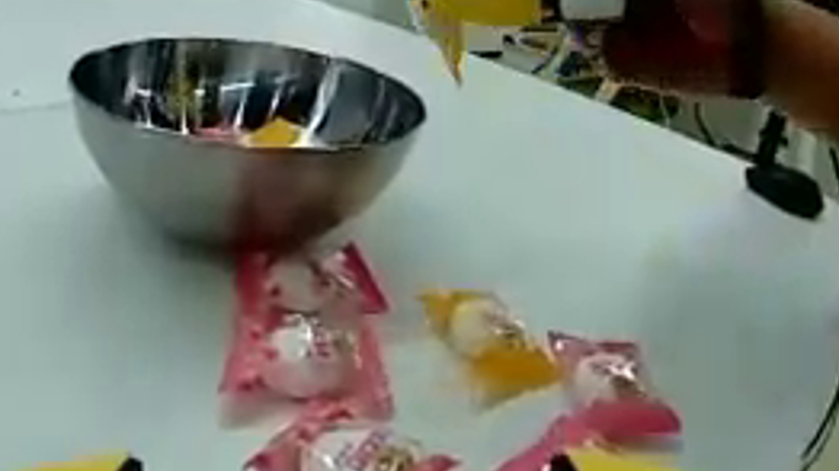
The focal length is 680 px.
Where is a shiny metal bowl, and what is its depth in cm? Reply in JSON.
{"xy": [174, 110], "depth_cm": 41.9}
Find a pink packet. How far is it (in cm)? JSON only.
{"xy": [360, 466], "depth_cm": 21.0}
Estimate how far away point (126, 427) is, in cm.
23.2
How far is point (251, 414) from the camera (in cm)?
25.4
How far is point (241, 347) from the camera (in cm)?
27.3
